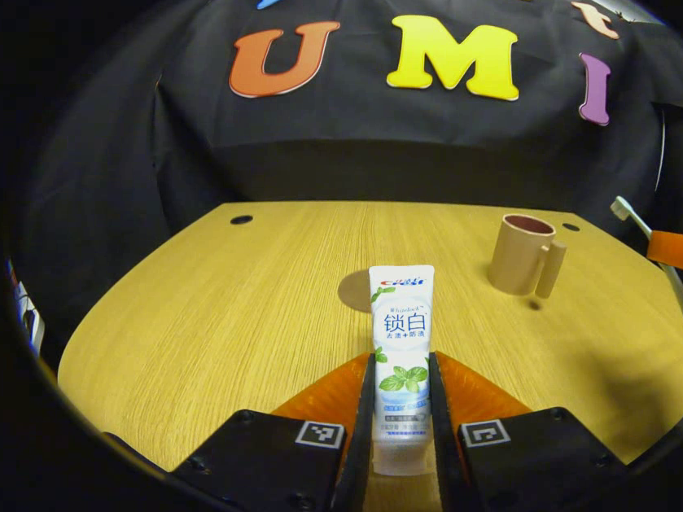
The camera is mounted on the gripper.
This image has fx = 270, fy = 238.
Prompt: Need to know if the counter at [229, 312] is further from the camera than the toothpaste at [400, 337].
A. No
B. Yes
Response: B.

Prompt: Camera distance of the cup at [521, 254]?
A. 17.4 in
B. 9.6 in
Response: B.

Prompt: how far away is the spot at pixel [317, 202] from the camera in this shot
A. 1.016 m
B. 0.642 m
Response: B.

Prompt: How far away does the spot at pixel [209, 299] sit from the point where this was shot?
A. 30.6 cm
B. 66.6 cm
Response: A.

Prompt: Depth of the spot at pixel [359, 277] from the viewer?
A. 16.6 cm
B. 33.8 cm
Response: B.

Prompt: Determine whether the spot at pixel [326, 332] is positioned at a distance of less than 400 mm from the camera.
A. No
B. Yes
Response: B.

